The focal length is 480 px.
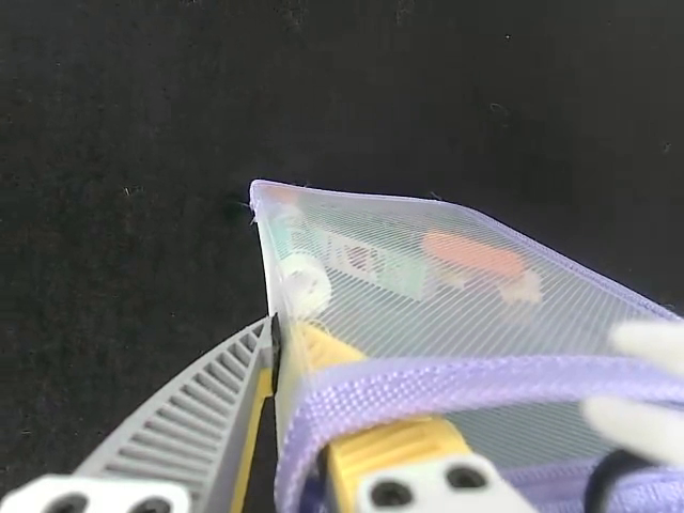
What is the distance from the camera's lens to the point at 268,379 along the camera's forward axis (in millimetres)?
120

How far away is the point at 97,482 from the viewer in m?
0.072

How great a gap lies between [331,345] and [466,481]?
0.043 meters

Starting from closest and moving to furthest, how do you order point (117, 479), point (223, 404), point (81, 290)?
point (117, 479) < point (223, 404) < point (81, 290)

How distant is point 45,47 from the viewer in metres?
0.237

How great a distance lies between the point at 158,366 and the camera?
0.839 ft

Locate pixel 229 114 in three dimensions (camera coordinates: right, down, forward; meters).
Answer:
(-0.053, -0.070, 0.253)

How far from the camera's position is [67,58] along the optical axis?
23.9 cm

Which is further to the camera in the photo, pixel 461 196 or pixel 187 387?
pixel 461 196

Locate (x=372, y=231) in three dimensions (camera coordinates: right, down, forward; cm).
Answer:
(2.0, -0.9, 23.1)

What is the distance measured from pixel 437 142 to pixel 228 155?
0.115 meters

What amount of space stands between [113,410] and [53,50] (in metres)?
0.183

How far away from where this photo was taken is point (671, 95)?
0.293 meters

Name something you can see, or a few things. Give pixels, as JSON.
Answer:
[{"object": "glue stick", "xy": [304, 288]}, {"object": "pouch", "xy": [449, 310]}]

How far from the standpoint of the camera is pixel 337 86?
0.261m

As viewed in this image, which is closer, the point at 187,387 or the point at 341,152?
the point at 187,387

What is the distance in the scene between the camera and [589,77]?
28.4cm

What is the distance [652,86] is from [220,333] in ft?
0.954
